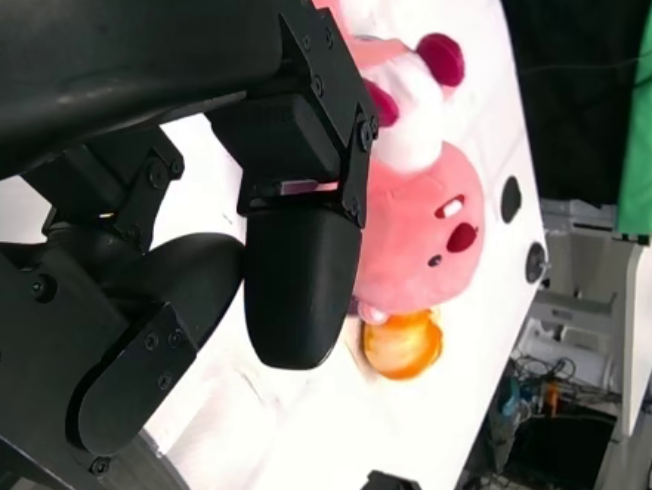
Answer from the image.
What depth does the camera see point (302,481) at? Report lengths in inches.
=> About 17.6in.
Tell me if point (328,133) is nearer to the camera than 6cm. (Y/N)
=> N
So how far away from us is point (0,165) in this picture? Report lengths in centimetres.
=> Approximately 6.5cm.
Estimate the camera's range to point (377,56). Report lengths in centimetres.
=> 32.1cm.
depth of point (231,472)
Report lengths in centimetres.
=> The depth is 37.9cm.
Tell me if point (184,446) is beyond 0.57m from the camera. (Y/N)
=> N
